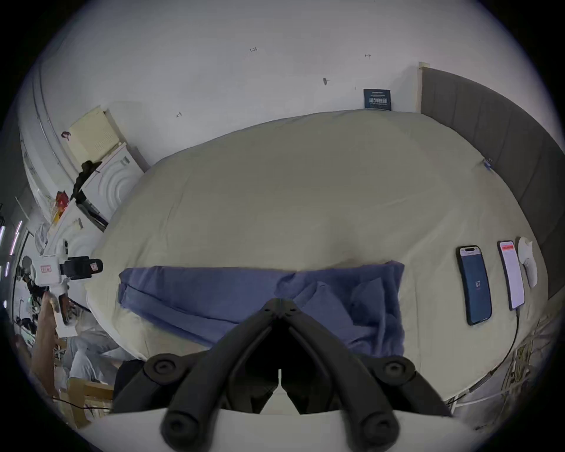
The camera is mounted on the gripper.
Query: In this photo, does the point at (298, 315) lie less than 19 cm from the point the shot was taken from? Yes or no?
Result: yes
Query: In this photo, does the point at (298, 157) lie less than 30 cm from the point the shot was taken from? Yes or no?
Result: no
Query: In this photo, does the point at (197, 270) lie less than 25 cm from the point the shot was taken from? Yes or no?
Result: no
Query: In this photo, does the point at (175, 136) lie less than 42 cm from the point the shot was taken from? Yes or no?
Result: no
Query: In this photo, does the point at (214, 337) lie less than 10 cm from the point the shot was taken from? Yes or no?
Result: no
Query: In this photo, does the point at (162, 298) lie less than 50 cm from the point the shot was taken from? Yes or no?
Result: yes
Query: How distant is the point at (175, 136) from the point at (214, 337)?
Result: 135.8 cm
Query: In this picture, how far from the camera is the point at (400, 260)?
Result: 23.2 cm
